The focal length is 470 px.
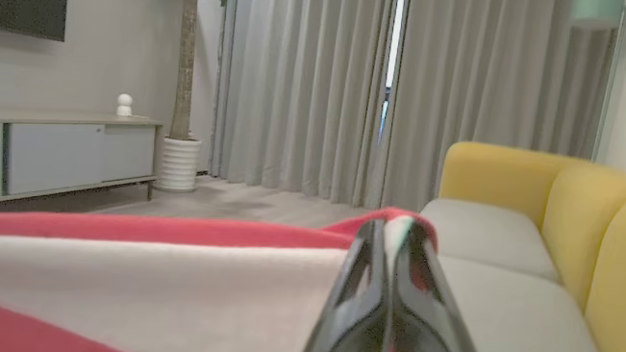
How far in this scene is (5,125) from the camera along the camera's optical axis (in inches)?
84.65

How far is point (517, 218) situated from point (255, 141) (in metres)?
2.322

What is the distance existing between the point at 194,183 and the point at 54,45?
1306 millimetres

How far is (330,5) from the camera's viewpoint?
3618mm

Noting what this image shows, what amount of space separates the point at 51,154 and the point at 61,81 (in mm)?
611

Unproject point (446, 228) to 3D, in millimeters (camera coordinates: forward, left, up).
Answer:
(1754, -509, -200)

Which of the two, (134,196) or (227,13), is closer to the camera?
(134,196)

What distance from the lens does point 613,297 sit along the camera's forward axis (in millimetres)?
1017

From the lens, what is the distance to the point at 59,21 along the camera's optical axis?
2.598 metres

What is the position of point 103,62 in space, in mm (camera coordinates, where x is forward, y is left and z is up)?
(2987, 1203, 655)

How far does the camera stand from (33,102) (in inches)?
104.17

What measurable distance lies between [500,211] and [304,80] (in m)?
2.022

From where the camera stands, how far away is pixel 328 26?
11.933ft

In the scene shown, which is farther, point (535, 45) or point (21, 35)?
point (535, 45)

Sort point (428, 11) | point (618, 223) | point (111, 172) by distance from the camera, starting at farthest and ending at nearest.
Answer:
1. point (428, 11)
2. point (111, 172)
3. point (618, 223)

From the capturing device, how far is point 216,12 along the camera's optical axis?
3825mm

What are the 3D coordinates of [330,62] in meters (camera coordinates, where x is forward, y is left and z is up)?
(3.653, -0.140, 0.862)

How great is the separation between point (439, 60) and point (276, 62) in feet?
4.161

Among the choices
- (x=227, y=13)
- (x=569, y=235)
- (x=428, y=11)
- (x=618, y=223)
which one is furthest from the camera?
(x=227, y=13)

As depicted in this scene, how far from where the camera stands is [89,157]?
255.7cm

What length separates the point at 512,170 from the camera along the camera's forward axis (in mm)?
2405

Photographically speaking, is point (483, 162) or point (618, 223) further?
point (483, 162)

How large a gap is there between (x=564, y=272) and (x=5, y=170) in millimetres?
2266
